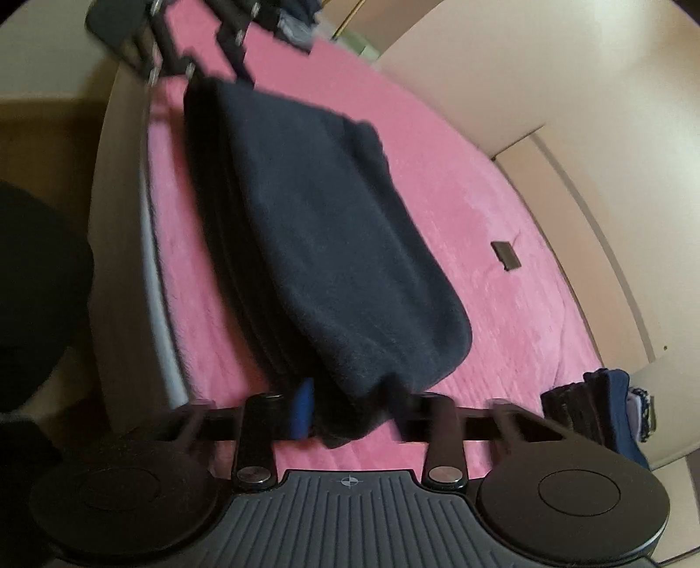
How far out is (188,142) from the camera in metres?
0.19

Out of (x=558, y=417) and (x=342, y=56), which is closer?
(x=558, y=417)

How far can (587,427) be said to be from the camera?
1.404ft

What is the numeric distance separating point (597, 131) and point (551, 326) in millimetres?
1578

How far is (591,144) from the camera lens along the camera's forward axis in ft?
4.47

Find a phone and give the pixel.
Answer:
(505,255)

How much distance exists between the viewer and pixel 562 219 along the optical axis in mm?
1559

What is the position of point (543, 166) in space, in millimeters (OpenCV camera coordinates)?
(1209, -784, 1591)

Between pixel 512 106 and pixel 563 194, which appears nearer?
pixel 512 106

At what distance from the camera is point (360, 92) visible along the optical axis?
0.56 m

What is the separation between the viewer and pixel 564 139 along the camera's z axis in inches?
57.84

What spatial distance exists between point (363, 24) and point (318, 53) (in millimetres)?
574

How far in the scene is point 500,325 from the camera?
42.2 centimetres

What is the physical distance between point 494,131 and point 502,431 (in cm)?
179.5

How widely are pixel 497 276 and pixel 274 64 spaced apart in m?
0.52

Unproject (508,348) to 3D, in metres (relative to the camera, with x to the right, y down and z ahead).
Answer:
(0.228, 0.074, 0.407)

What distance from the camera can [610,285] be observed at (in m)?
1.40

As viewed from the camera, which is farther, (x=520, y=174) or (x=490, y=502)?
(x=520, y=174)
